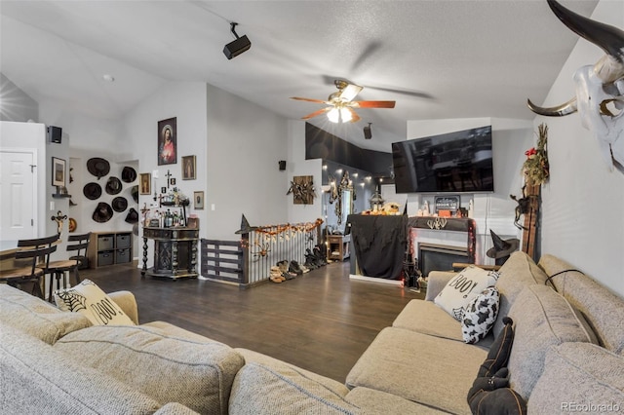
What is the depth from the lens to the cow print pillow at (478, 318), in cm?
178.7
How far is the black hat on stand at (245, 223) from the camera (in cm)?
481.6
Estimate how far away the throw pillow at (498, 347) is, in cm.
136.5
